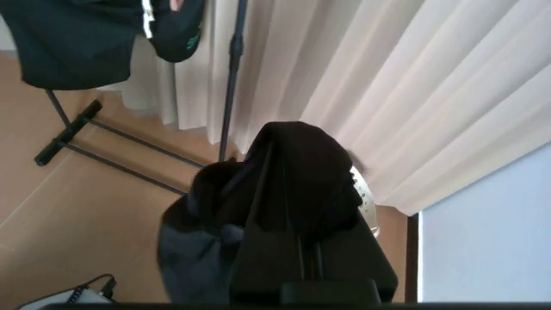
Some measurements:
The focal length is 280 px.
For this image, determine the depth of the spot at pixel [133, 148]. A rough figure will do. Spell it out.
fifty-four inches
So how far away from us is the spot at pixel [247, 48] in this picture? A rough figure will do. Spell it out.
forty-two inches
Work out how far the spot at pixel [47, 247] is from the camera's viewpoint. A rough figure will do. Spell it out.
forty-two inches
